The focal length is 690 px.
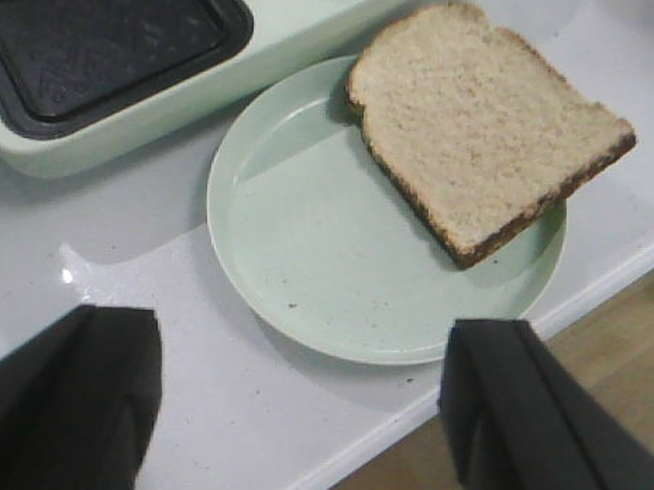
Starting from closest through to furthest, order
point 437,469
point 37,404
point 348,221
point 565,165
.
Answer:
point 37,404 < point 565,165 < point 348,221 < point 437,469

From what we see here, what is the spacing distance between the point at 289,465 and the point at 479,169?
174mm

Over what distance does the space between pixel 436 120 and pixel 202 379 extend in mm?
183

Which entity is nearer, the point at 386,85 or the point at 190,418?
the point at 190,418

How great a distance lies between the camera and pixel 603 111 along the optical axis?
0.356 metres

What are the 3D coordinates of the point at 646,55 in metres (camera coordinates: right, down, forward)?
(0.197, -0.117, 0.429)

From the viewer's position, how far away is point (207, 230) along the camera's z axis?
0.376 metres

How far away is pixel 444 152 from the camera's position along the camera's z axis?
0.368 metres

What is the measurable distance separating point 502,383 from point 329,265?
267 mm

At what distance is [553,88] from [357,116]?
0.357 ft

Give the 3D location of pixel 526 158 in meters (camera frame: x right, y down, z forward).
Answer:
(0.103, -0.045, 0.357)

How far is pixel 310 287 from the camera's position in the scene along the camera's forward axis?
0.355m

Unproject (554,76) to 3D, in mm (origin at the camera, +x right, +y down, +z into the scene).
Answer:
(122, -91, 371)

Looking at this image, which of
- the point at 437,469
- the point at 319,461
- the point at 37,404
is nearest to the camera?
the point at 37,404

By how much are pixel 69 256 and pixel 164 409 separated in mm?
101

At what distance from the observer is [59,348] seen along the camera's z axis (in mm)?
97

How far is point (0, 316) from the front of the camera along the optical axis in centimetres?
35.6

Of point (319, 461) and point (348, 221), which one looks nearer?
point (319, 461)

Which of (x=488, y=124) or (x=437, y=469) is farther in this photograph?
(x=437, y=469)

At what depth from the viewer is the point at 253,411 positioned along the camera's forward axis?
1.089 ft

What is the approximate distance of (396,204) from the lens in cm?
37.9

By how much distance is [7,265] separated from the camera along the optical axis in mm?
369

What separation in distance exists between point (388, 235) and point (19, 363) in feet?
0.950
